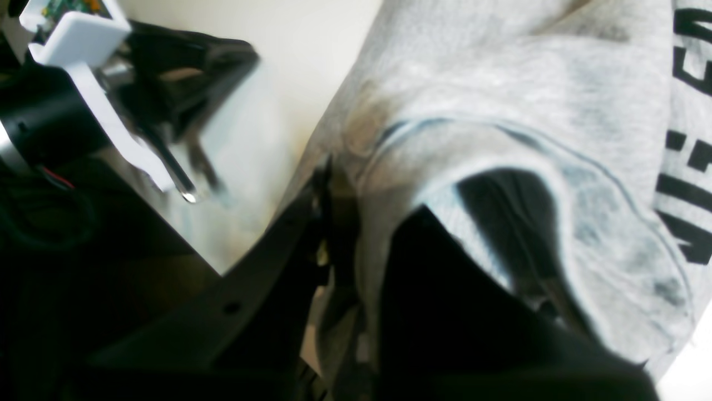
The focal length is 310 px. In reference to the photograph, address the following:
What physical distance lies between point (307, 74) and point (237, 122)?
0.077m

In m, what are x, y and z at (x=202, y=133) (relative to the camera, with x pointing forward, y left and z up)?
(0.276, 0.140, 0.061)

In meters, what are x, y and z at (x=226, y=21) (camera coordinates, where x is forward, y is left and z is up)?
(0.264, 0.114, 0.156)

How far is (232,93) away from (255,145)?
5.4cm

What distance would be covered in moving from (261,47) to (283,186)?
0.115 meters

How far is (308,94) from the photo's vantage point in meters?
0.223

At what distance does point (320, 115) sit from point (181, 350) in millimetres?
189

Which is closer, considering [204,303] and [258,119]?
[204,303]

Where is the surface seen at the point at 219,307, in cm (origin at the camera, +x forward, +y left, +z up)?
(5.8, 2.6, -2.0)

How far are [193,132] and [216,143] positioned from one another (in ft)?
0.111

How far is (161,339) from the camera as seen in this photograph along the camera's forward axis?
0.166 feet

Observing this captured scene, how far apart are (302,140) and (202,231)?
13.5cm

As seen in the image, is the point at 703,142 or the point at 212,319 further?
the point at 703,142

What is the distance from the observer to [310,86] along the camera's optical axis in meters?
0.223

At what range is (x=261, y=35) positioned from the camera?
245mm

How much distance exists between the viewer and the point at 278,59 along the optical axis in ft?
0.776

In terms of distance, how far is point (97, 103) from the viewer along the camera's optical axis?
196 millimetres

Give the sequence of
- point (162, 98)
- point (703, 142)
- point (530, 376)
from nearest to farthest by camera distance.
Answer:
point (530, 376)
point (703, 142)
point (162, 98)

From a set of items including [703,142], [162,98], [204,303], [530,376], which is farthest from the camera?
[162,98]

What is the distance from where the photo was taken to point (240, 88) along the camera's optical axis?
256mm

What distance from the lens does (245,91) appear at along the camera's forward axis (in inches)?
9.95

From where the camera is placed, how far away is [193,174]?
28.2 cm

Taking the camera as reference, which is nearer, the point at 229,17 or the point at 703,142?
the point at 703,142
